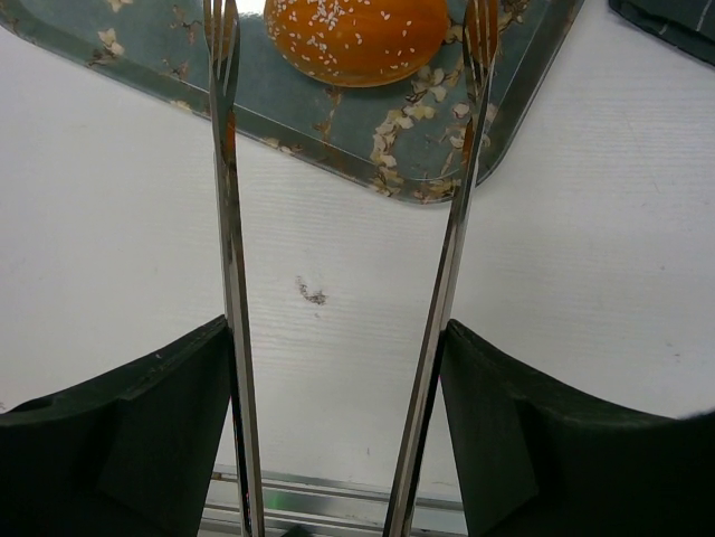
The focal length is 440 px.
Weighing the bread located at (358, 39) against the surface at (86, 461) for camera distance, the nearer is the surface at (86, 461).
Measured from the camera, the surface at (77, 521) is 68 mm away.
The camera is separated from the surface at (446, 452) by 292 mm.
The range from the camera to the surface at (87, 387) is 86 mm.
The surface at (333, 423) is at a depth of 298 mm.
